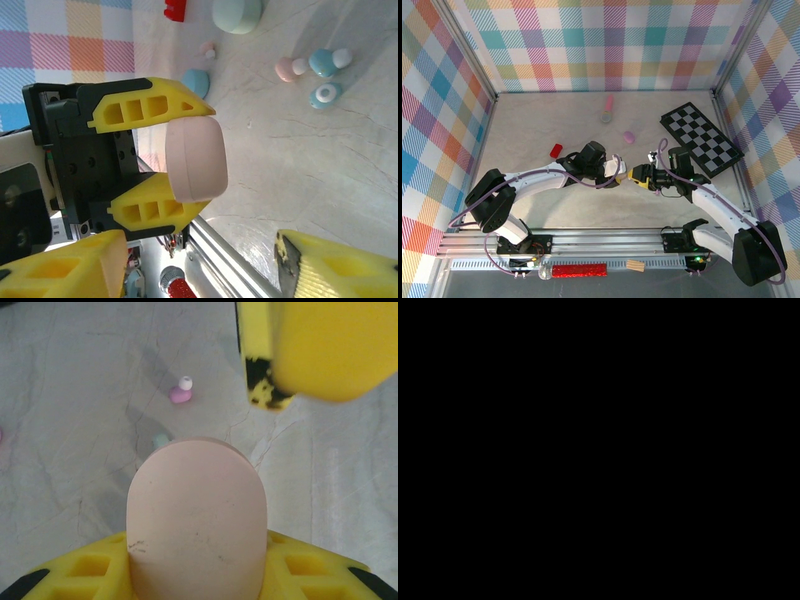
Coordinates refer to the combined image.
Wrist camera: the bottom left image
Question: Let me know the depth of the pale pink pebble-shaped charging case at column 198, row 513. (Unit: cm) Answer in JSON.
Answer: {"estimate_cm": 6.4}

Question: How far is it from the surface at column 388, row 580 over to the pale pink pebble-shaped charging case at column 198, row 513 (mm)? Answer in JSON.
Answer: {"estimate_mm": 178}

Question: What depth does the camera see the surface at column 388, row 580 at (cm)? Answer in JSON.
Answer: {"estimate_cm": 16.4}

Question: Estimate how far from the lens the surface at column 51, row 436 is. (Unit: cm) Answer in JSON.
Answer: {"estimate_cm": 23.1}

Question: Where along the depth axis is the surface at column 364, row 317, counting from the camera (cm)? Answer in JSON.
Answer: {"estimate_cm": 3.3}

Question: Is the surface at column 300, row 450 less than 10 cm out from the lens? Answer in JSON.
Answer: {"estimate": false}

